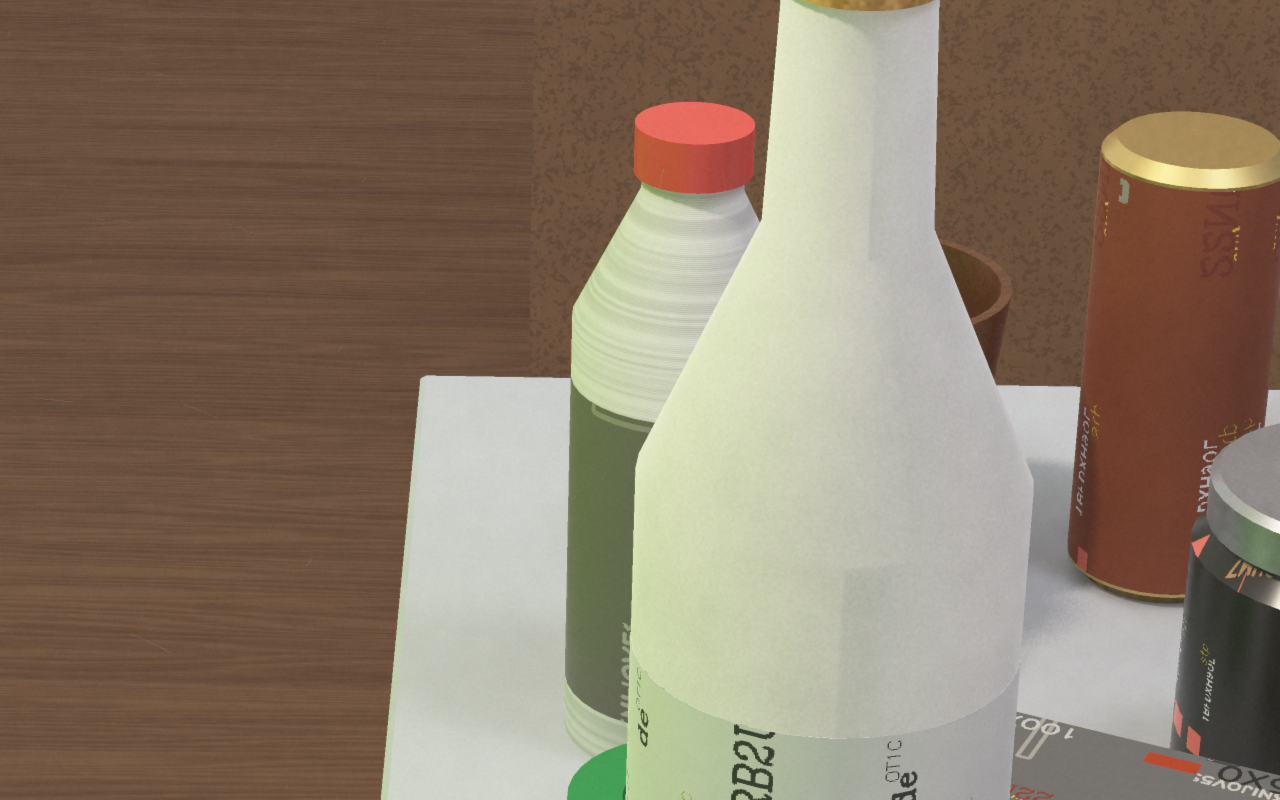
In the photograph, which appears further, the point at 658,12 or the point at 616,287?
the point at 658,12

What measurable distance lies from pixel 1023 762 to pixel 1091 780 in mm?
16

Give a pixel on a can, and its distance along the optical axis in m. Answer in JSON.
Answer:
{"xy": [1171, 338], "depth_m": 1.006}

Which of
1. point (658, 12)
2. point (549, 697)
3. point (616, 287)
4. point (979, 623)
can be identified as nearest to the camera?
point (979, 623)

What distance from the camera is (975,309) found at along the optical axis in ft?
3.37

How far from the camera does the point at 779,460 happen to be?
660mm

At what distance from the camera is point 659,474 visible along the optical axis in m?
0.68

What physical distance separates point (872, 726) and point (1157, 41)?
185.0 cm

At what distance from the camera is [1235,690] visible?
2.922 ft

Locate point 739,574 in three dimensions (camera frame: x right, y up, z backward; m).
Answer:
(0.018, -0.032, -0.665)

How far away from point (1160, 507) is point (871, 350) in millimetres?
387

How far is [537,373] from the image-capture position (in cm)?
257.0

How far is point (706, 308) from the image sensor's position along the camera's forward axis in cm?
89.9

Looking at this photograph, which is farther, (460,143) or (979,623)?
(460,143)

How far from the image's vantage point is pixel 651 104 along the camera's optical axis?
2.49 meters

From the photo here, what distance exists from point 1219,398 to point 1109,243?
0.176ft

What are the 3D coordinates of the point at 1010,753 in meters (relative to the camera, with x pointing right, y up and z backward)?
(0.072, -0.069, -0.707)

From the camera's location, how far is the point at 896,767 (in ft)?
2.23
